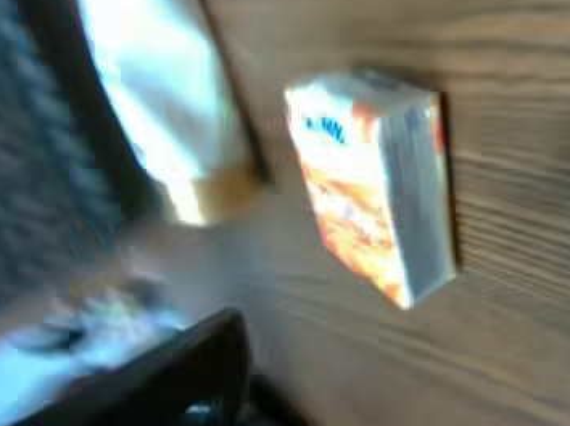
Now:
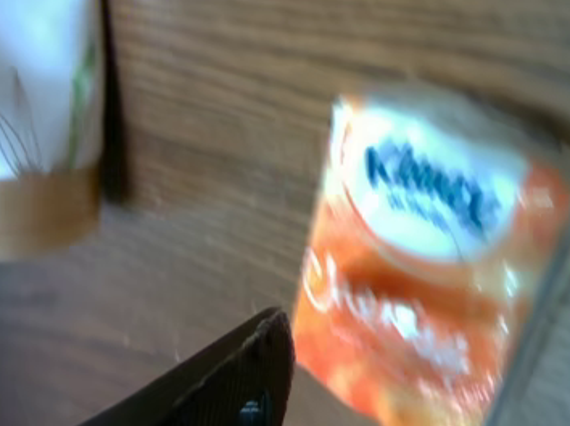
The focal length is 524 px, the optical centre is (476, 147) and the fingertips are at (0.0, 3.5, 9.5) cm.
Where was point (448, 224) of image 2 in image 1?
[337, 147]
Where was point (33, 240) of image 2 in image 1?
[226, 210]
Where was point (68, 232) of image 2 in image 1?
[241, 204]
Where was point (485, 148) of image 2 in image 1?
[337, 99]
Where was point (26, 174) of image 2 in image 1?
[208, 172]
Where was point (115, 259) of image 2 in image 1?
[278, 219]
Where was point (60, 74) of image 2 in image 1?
[210, 112]
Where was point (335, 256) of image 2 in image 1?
[311, 179]
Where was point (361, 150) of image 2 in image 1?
[299, 116]
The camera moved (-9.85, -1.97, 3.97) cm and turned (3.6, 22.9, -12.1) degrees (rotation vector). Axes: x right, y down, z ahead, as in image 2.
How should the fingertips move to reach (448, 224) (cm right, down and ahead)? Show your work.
Match in image 1: (337, 147)
Lens distortion: small
Without the rotation = (337, 147) rotated by (-3.6, -22.9, 12.1) degrees = (72, 123)
Disparity in x = 72 - 448 = -376 px
Pixels from centre = 72 - 476 = -404 px
Depth = (focal length × move right - pixels from centre × move ahead) / disparity = (524 × (-9.85) - (-404) × 3.97) / (-376) = (-5161.4 - (-1603.88)) / (-376) = -3557.52 / (-376) = 9.5 cm
Right of the camera = (x - centre x) × depth / focal length = (448 - 476) × 9.5 / 524 = -0.5 cm
Down from the camera = (y - centre y) × depth / focal length = (224 - 147) × 9.5 / 524 = 1.4 cm
From the fingertips = (right, down, depth) - fingertips = (-0.5, 1.4, 9.5) - (0.0, 3.5, 9.5) = (-0.5, -2.1, 0.0) cm
If I closed now, would that point be between the fingertips? no
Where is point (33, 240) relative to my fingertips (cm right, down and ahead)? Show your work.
Match in image 1: (226, 210)
Lens distortion: small
Without the rotation = (226, 210) rotated by (-3.6, -22.9, 12.1) degrees = (-133, 171)
Disparity in x = -133 - 33 = -166 px
Pixels from centre = -133 - 476 = -609 px
Depth = (focal length × move right - pixels from centre × move ahead) / disparity = (524 × (-9.85) - (-609) × 3.97) / (-166) = (-5161.4 - (-2417.73)) / (-166) = -2743.67 / (-166) = 16.5 cm
Right of the camera ≈ -14.2 cm
Down from the camera ≈ 3.0 cm
From the fingertips = (right, down, depth) - fingertips = (-14.2, 3.0, 16.5) - (0.0, 3.5, 9.5) = (-14.2, -0.5, 7.0) cm
If I closed now, would that point be between the fingertips? no
